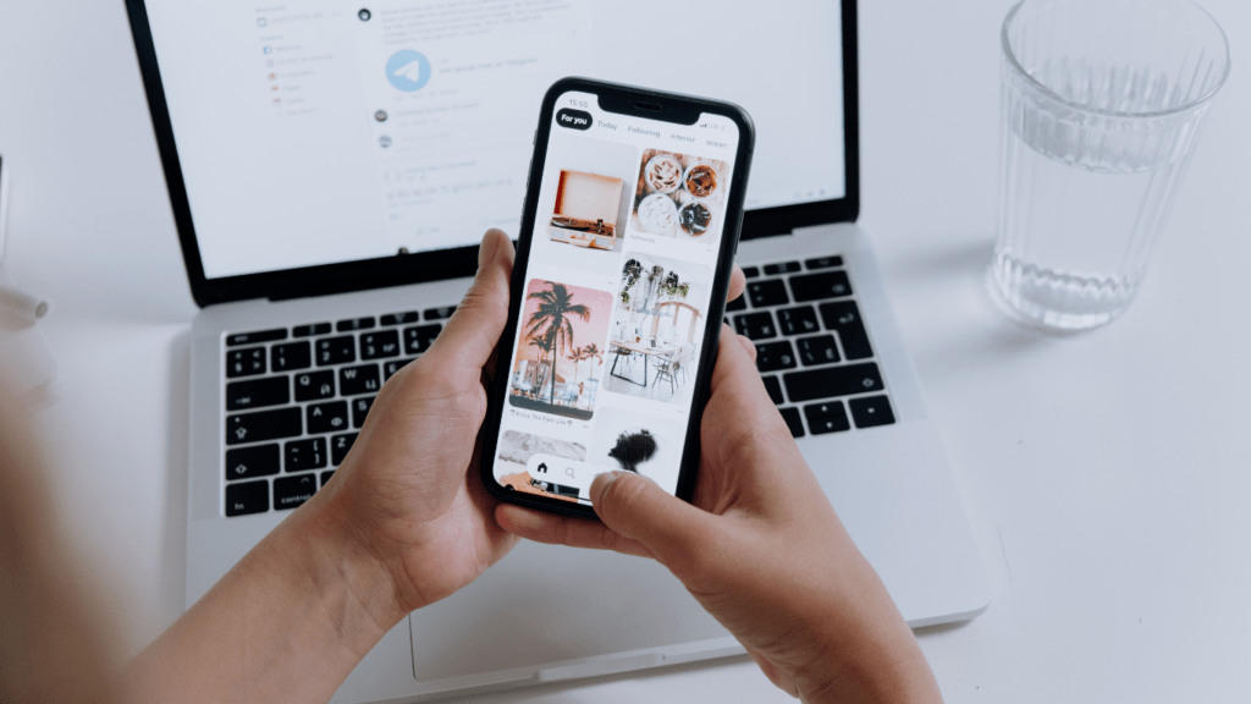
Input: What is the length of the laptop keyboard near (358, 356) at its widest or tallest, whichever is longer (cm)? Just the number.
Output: 26.1
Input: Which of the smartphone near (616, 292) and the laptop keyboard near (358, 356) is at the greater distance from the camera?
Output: laptop keyboard
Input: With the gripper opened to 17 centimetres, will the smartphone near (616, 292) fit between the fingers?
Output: Yes
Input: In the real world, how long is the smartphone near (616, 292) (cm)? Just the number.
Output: 15.1
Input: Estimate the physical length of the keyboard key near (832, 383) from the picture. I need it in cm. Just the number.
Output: 3.8
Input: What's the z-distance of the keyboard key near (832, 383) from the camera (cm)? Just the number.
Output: 54.5
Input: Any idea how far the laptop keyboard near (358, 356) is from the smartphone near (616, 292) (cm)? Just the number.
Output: 13.5
